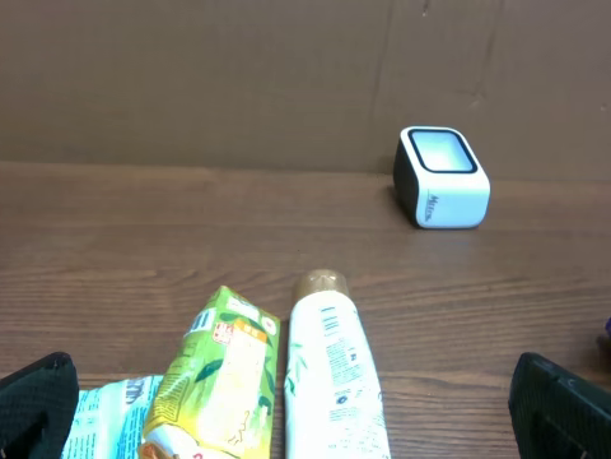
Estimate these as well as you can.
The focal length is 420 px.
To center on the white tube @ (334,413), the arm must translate right.
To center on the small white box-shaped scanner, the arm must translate right.
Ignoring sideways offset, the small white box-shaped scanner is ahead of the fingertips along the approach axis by 15 in.
